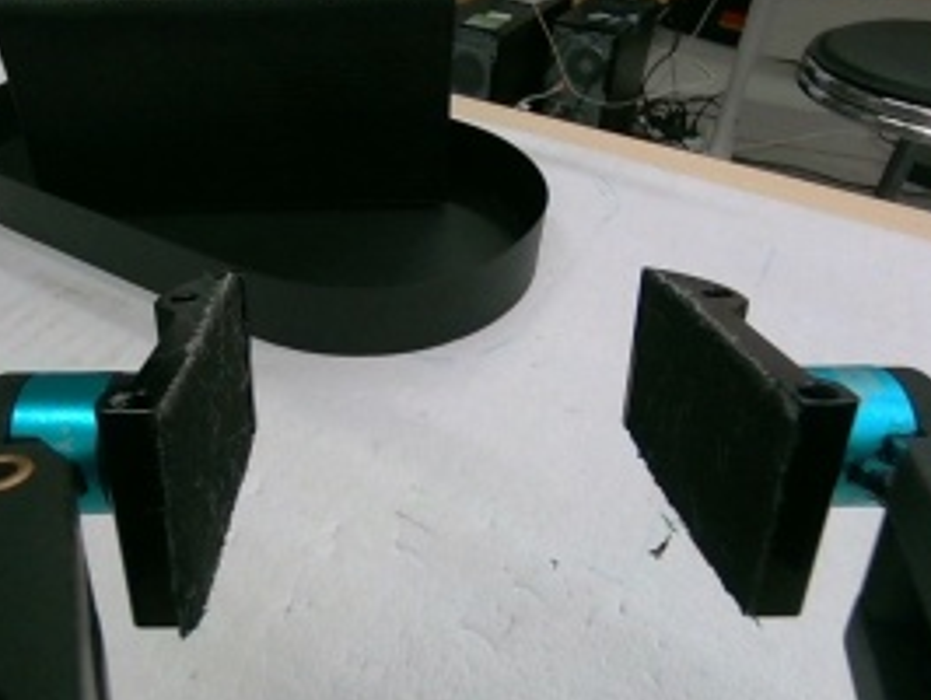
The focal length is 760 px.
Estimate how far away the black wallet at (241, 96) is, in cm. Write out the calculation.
Real size ≈ 18.5 cm
Edge pixels: (14, 103), (448, 91)
Apparent size = √((448 − 14)² + (103 − 91)²) = 434 px
Distance from the camera = focal length × real size / apparent size = 760 × 18.5 / 434 = 32.4 cm
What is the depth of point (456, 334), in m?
0.281
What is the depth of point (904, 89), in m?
0.831
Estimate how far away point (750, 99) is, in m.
2.070
